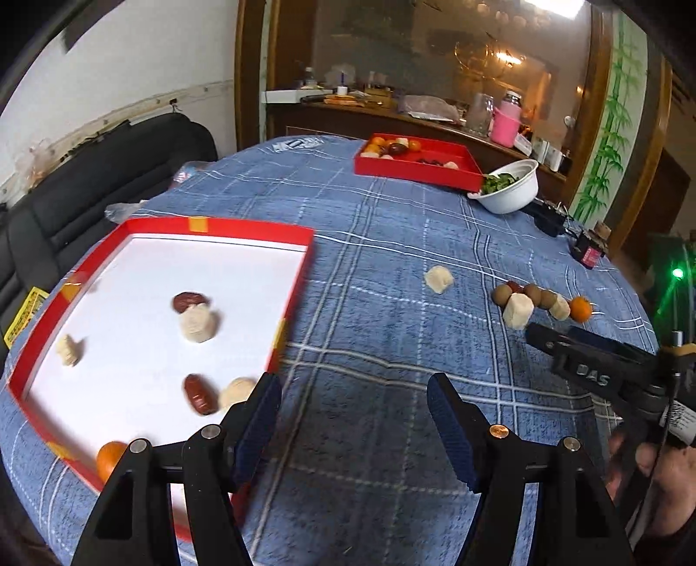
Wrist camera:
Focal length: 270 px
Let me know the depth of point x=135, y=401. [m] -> 0.136 metres
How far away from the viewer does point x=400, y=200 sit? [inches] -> 15.0 inches
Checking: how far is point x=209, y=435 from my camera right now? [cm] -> 6.9 centimetres
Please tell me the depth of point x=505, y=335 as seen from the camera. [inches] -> 8.6 inches
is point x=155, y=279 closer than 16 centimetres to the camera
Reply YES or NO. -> NO
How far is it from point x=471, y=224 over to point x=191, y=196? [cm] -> 43.6 centimetres
